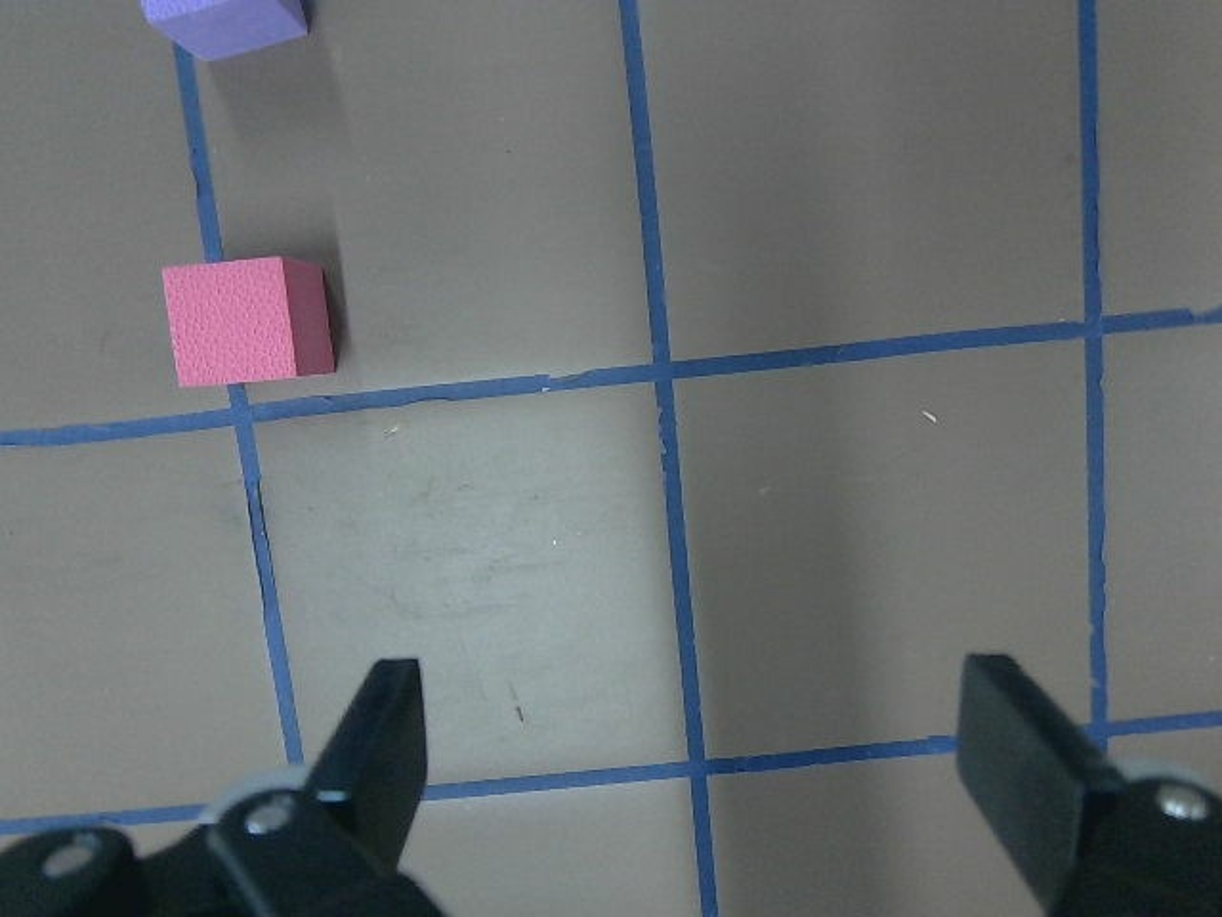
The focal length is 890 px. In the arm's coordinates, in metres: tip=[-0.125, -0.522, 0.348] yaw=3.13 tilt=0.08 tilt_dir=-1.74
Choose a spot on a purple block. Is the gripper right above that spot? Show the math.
Purple block: pixel (214, 29)
Going straight down, the gripper lands at: (653, 445)
Offset right in the picture ≈ -0.216 m
Offset up in the picture ≈ 0.216 m
Picture right, in the arm's axes = (cos(yaw), sin(yaw)) = (cos(3.13), sin(3.13)) = (-1.000, 0.012)
Picture up, in the arm's axes = (-sin(yaw), cos(yaw)) = (-0.012, -1.000)
Move = offset right × picture right + offset up × picture up = -0.216 × (-1.000, 0.012) + 0.216 × (-0.012, -1.000) = (0.213, -0.219) m
Goal = tip + move = (-0.125, -0.522) + (0.213, -0.219) = (0.088, -0.741) m
Distance to move = √(0.213² + (-0.219)²) = 0.305 m
Lined up (within 0.02 m)? 0.305 ≥ 0.02, so no
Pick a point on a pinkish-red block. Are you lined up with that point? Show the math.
Pinkish-red block: pixel (249, 319)
Going straight down, the gripper lands at: (653, 445)
Offset right in the picture ≈ -0.199 m
Offset up in the picture ≈ 0.073 m
Picture right, in the arm's axes = (cos(yaw), sin(yaw)) = (cos(3.13), sin(3.13)) = (-1.000, 0.012)
Picture up, in the arm's axes = (-sin(yaw), cos(yaw)) = (-0.012, -1.000)
Move = offset right × picture right + offset up × picture up = -0.199 × (-1.000, 0.012) + 0.073 × (-0.012, -1.000) = (0.198, -0.075) m
Goal = tip + move = (-0.125, -0.522) + (0.198, -0.075) = (0.073, -0.597) m
Distance to move = √(0.198² + (-0.075)²) = 0.212 m
Lined up (within 0.02 m)? 0.212 ≥ 0.02, so no
